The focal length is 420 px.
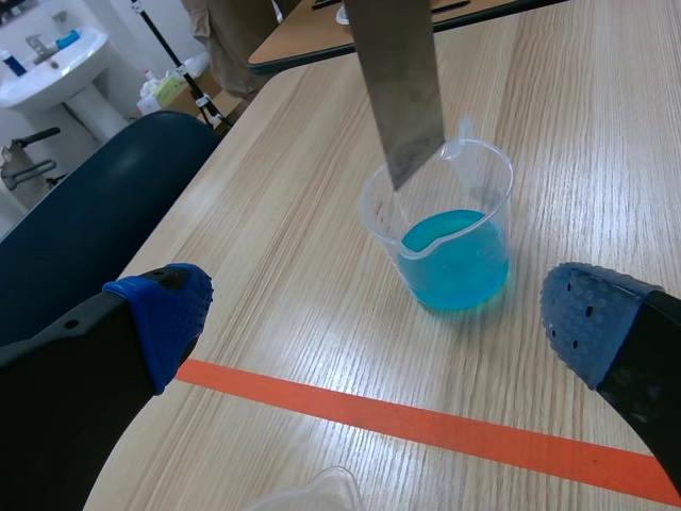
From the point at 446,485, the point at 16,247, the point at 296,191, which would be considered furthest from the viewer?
the point at 16,247

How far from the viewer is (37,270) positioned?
50.2 cm

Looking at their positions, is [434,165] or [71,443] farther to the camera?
[434,165]

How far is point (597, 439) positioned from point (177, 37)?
87.19 inches

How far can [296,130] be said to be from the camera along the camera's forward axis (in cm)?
55.4

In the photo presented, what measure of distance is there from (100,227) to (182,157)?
0.151 meters

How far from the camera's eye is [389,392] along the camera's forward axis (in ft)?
0.892

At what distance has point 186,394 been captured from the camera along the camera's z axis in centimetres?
33.6

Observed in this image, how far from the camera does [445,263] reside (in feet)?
0.789

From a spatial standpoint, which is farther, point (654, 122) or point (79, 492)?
point (654, 122)

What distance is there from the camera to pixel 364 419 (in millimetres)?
266

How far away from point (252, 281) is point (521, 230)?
0.777ft

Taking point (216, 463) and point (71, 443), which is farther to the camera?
point (216, 463)

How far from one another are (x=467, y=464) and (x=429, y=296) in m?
0.104

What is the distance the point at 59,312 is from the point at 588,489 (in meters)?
0.559

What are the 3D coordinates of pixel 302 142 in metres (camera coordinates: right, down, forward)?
(-0.052, -0.154, 0.528)

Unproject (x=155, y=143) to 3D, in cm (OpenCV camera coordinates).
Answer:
(-27.1, -17.5, 60.1)

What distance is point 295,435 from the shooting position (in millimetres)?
277

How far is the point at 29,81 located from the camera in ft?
6.324

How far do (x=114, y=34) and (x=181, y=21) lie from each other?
0.348m

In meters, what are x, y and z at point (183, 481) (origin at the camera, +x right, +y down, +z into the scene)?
(-0.111, 0.151, 0.287)

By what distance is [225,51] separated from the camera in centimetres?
108.0

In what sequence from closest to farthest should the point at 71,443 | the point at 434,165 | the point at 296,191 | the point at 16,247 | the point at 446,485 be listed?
the point at 71,443, the point at 446,485, the point at 434,165, the point at 296,191, the point at 16,247
